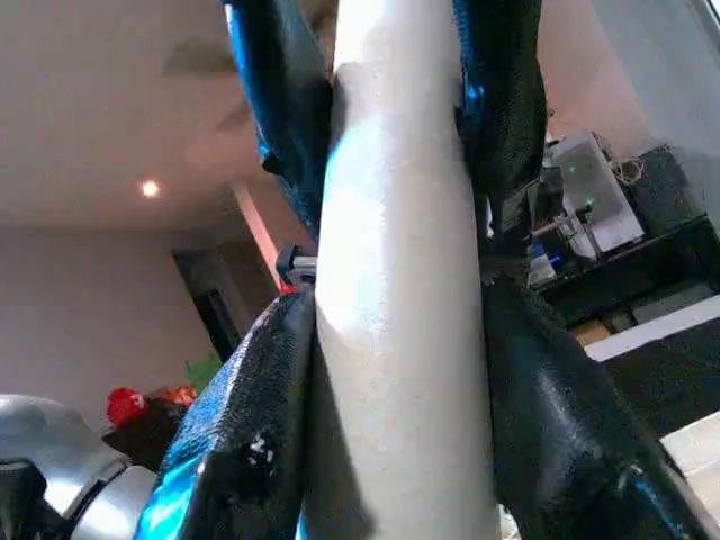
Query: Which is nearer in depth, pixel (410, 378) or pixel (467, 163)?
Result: Pixel (410, 378) is nearer the lens.
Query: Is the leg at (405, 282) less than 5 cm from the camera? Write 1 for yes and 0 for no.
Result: 0
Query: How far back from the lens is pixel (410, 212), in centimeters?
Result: Its depth is about 9.1 cm.
